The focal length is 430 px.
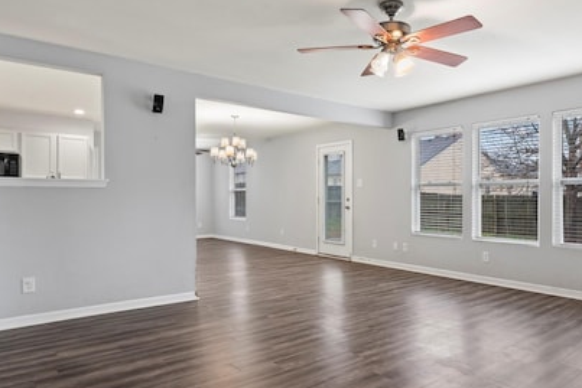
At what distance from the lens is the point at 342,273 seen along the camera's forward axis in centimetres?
633

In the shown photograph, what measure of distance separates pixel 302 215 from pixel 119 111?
4.90 m

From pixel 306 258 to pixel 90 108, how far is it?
4.28 m

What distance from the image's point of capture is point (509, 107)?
5.06 m

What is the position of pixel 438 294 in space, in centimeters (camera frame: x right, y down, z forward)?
(170, 116, 473)

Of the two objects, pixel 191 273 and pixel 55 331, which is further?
pixel 191 273

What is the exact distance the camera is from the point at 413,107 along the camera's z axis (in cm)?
631

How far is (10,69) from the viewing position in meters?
5.26

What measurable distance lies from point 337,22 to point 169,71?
2187mm

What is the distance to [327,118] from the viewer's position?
19.9 feet

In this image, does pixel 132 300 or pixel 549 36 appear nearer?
pixel 549 36

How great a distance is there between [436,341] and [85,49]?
159 inches

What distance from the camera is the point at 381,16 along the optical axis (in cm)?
312

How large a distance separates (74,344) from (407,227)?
4562mm

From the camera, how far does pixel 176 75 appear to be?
484 centimetres

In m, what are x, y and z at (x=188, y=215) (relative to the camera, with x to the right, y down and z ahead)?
(-1.06, 0.23, 4.87)

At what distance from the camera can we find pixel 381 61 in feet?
10.5

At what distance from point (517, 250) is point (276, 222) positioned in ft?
18.3

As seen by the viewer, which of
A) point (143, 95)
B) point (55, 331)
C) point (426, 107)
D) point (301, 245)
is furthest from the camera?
point (301, 245)

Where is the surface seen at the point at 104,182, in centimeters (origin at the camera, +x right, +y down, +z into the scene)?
(-172, -11, 441)

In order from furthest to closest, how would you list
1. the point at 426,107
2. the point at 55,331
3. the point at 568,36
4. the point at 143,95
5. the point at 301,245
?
the point at 301,245 > the point at 426,107 > the point at 143,95 > the point at 55,331 > the point at 568,36

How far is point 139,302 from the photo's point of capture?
4602 millimetres

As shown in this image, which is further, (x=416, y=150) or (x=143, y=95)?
(x=416, y=150)
